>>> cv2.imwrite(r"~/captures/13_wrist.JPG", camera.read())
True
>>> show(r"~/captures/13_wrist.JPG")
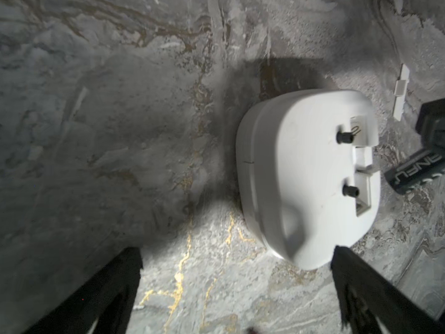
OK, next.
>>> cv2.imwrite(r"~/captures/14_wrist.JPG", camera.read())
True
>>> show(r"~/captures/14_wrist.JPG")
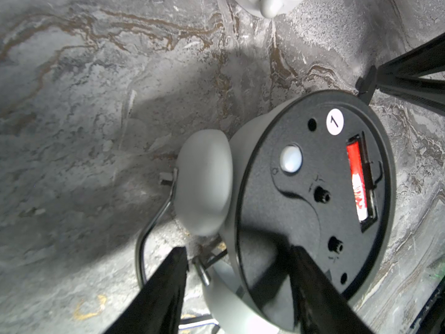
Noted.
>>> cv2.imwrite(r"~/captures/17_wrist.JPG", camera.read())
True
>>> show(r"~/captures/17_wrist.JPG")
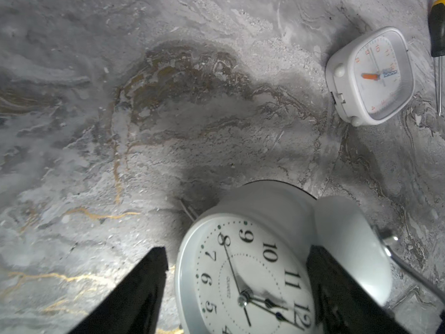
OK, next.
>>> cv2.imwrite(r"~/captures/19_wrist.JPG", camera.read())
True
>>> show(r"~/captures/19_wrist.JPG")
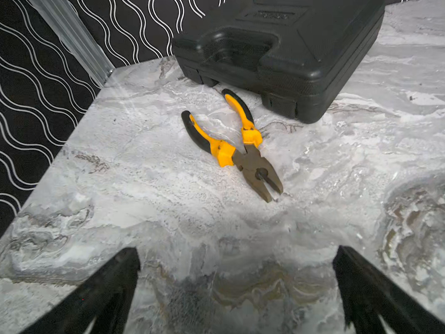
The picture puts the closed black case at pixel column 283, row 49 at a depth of 21.7 cm.
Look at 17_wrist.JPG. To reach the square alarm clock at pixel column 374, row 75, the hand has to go right.
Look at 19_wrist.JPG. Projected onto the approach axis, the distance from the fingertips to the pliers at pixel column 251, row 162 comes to 10.4 cm.
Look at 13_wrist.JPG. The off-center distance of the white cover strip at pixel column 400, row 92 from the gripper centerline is 17.3 cm right.
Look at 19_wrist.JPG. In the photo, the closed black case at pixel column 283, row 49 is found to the right of the gripper.
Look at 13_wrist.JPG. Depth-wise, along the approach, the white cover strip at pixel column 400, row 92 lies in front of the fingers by 15.9 cm.
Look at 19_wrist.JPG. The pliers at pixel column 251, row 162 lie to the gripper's right.
